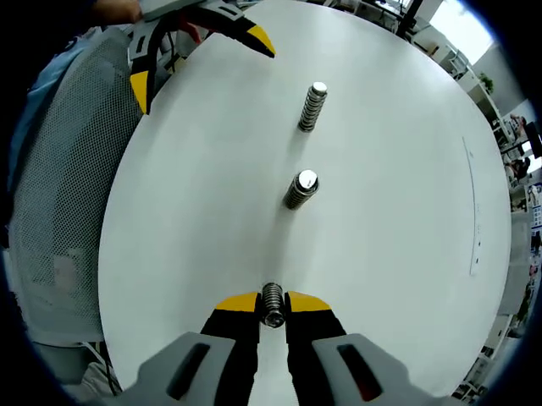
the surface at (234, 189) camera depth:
15.5 centimetres
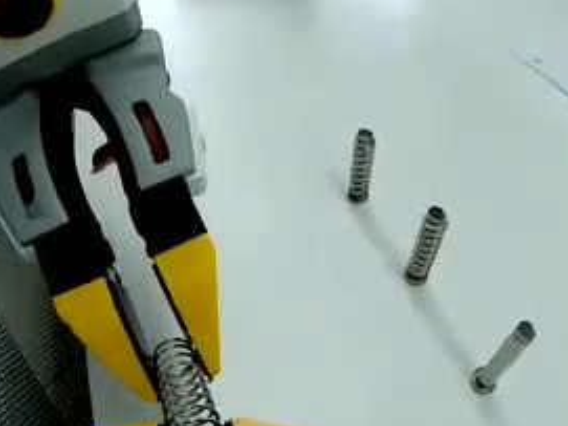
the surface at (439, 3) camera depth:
67.1 centimetres
